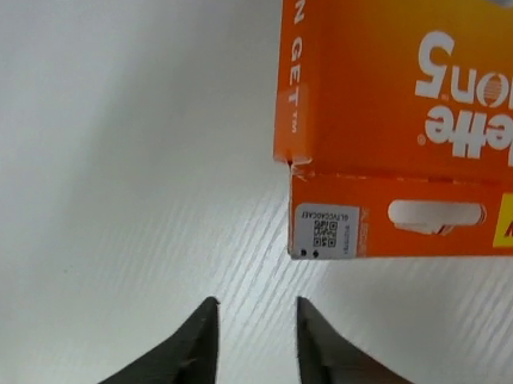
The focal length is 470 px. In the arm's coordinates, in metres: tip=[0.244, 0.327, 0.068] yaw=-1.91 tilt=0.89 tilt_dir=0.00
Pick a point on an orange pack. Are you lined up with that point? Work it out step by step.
Orange pack: at (445, 75)
Spot straight below the gripper: (305, 286)
Offset right in the picture: about 0.056 m
Offset up in the picture: about 0.066 m
Picture right, in the arm's axes = (cos(yaw), sin(yaw)) = (cos(-1.91), sin(-1.91)) = (-0.333, -0.943)
Picture up, in the arm's axes = (-sin(yaw), cos(yaw)) = (0.943, -0.333)
Move = offset right * picture right + offset up * picture up = 0.056 * (-0.333, -0.943) + 0.066 * (0.943, -0.333) = (0.044, -0.075) m
New position = tip + move = (0.244, 0.327) + (0.044, -0.075) = (0.288, 0.252) m
Length of the move = sqrt(0.044^2 + (-0.075)^2) = 0.087 m
Lined up (within 0.02 m)? 0.087 >= 0.02, so no
